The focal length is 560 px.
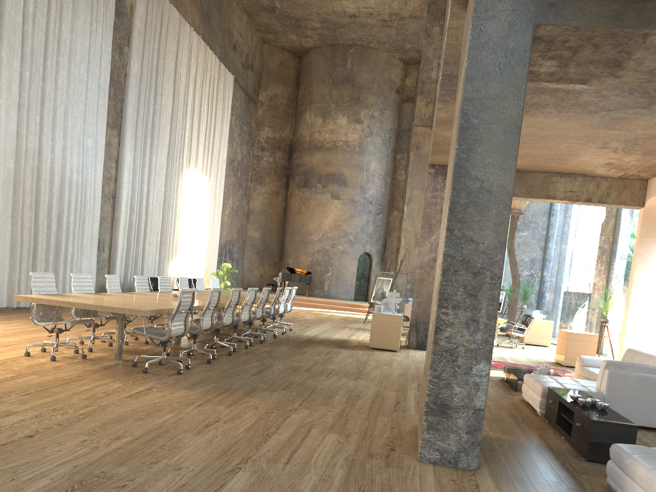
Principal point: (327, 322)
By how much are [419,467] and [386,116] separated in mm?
23919

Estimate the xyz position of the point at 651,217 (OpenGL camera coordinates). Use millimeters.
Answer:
(6384, 2063, -11099)

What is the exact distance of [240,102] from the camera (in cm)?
2349

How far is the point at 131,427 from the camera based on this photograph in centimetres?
443

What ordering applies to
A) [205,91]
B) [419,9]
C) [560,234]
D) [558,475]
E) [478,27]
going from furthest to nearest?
[560,234], [419,9], [205,91], [558,475], [478,27]

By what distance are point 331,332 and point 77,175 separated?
6840mm

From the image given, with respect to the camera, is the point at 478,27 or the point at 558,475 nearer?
the point at 478,27

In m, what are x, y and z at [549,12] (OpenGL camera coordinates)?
(1.56, 2.19, -3.97)

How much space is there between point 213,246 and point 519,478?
1900 cm

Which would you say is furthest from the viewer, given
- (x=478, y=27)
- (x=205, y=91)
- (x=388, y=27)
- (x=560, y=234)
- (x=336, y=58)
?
(x=560, y=234)

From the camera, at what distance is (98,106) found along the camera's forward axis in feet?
43.6

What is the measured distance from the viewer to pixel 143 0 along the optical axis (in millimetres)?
14733

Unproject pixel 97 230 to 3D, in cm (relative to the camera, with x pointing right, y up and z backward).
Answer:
(-569, 225, -1390)

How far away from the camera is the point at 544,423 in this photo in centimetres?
608

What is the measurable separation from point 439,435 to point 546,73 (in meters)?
3.22

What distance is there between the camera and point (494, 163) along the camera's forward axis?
4.09 metres

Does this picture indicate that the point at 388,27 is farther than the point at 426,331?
Yes

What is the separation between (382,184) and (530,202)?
970 cm

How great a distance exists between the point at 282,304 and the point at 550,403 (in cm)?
712

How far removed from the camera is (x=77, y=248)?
13107 millimetres

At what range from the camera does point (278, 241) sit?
2740 centimetres

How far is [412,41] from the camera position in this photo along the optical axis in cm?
2387

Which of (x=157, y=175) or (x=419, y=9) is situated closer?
(x=157, y=175)
